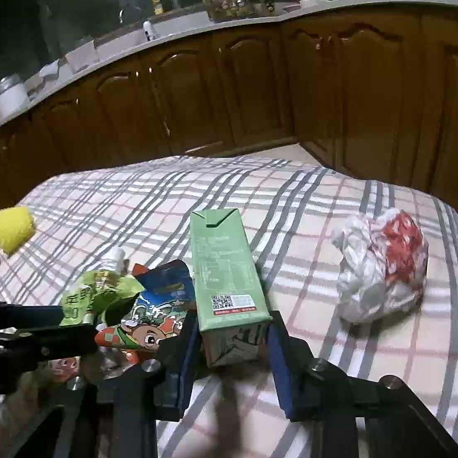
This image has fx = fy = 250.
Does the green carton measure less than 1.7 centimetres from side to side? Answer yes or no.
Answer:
No.
